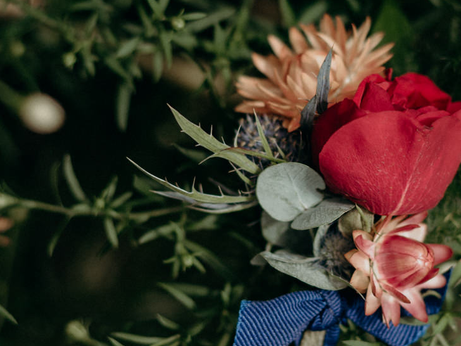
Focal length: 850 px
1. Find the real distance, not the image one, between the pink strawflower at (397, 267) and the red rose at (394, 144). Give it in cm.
Approximately 3.3 cm.
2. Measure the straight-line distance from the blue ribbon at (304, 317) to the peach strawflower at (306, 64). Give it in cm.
Approximately 6.8 cm.
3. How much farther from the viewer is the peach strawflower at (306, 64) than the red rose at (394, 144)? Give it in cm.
Approximately 3.8 cm.
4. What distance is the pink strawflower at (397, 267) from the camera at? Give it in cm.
Approximately 20.9 cm.
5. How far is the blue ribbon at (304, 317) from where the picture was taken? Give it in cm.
Approximately 22.3 cm.
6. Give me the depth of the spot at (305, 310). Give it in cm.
Approximately 22.3 cm.
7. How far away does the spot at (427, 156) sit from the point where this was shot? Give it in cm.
Approximately 19.7 cm.
